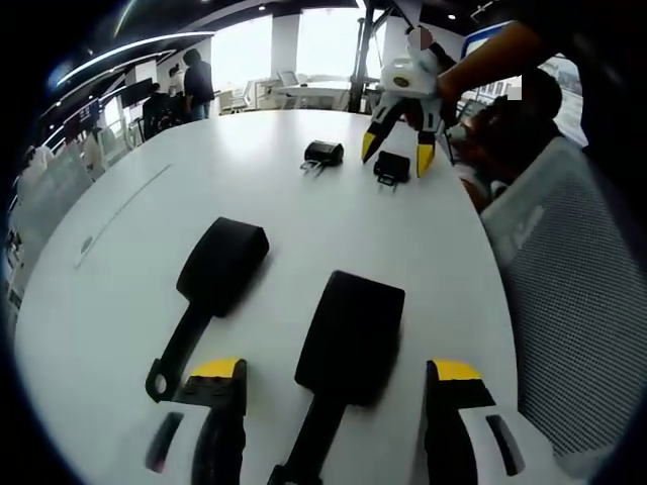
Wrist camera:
In this image, which is closer: the surface at 467,344 or the surface at 310,194? Answer in a sentence.
Between the surface at 467,344 and the surface at 310,194, the one that comes first in depth is the surface at 467,344.

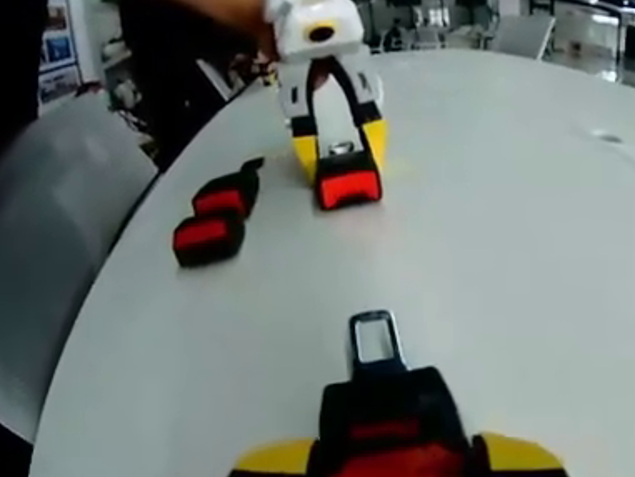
In this image, which is closer: the surface at 405,374 or the surface at 574,124? Answer in a sentence.
Between the surface at 405,374 and the surface at 574,124, the one that comes first in depth is the surface at 405,374.

